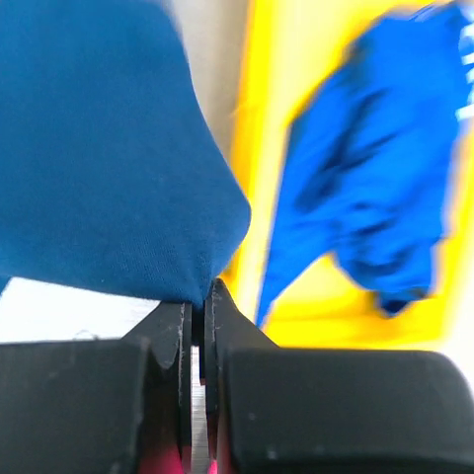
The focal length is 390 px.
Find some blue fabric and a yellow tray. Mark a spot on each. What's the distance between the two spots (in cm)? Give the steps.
Blue fabric: at (368, 163), depth ~ 28.7 cm
Yellow tray: at (298, 39), depth ~ 30.0 cm
Offset in the image plane ~ 11.1 cm
Depth offset = 30.0 - 28.7 = 1.3 cm
Total distance = sqrt(offset in the image plane**2 + depth offset**2) = sqrt(11.1**2 + 1.3**2) = 11.2 cm
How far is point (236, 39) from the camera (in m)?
0.280
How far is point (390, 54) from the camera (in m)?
0.281
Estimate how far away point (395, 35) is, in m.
0.280
